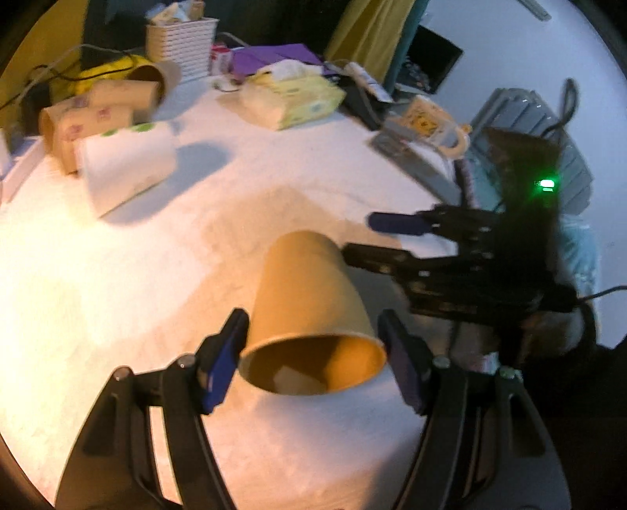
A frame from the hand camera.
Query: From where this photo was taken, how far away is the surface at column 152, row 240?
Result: 15.5 centimeters
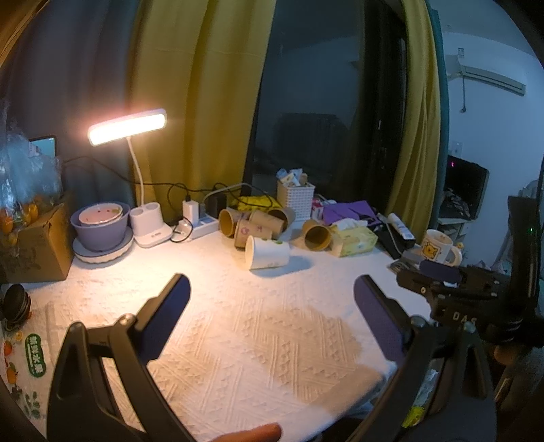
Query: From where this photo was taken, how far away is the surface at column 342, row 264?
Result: 47.6 centimeters
